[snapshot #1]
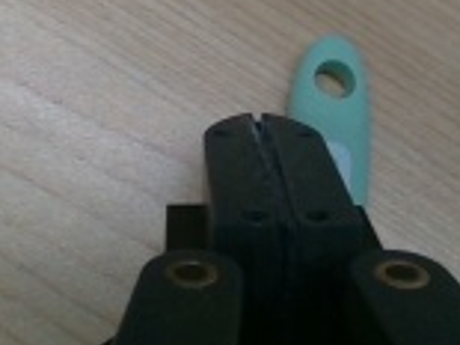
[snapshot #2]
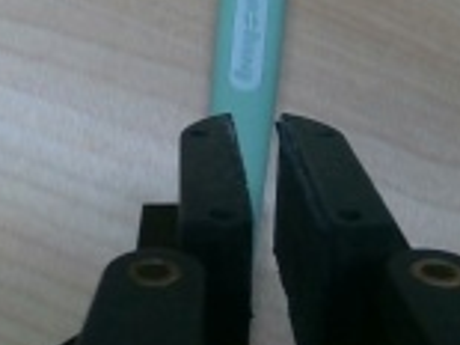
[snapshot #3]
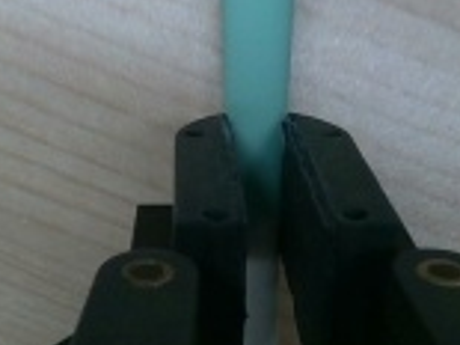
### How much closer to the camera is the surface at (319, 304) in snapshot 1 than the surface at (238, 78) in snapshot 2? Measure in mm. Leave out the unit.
65

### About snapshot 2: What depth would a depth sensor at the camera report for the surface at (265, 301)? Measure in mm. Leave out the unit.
132

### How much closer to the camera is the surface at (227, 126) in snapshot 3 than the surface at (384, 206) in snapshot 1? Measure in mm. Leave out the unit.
25

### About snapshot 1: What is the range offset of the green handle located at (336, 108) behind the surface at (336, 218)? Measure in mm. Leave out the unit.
43

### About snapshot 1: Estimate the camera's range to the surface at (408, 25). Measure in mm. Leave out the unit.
128

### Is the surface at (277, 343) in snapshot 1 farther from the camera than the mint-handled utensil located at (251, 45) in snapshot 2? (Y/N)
N

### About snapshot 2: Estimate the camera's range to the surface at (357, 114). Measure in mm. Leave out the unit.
149

